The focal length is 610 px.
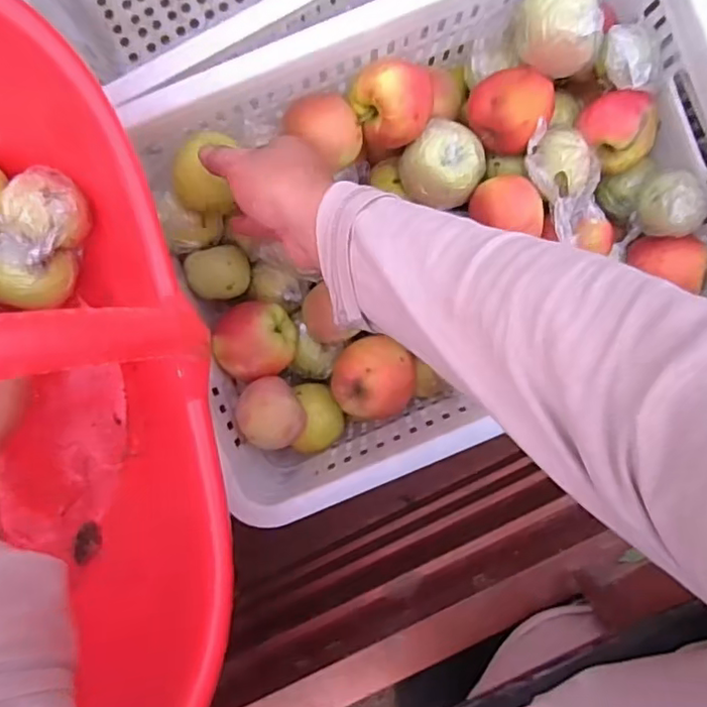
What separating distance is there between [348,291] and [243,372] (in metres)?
0.225

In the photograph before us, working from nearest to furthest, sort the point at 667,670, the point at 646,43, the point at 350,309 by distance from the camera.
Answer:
the point at 667,670 < the point at 350,309 < the point at 646,43

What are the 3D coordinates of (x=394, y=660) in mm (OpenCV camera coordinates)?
(36, 259, 522)

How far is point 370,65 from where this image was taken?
0.536 metres

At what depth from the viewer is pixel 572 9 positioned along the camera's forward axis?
49.6 centimetres

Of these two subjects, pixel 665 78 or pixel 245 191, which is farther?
pixel 665 78

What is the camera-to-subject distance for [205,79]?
19.56 inches

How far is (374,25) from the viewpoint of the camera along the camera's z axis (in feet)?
1.653

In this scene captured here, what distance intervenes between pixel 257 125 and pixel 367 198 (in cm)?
23.0

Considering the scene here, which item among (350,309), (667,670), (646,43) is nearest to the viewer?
(667,670)

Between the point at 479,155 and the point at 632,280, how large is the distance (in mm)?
341

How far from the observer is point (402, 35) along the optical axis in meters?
0.526

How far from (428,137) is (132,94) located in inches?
9.80

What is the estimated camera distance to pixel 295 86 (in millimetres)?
529

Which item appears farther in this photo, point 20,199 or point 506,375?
point 20,199

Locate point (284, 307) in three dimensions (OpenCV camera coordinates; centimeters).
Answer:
(-6.8, -4.6, 61.6)

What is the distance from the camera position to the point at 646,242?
587 mm

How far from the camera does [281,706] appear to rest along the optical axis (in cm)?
53.0

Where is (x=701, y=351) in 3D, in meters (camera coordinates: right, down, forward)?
(0.132, -0.001, 0.226)

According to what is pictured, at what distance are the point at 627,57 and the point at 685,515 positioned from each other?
453 mm

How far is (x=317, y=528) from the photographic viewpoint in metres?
0.834

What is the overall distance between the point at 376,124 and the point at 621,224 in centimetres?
27.1

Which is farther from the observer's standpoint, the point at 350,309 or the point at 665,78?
the point at 665,78
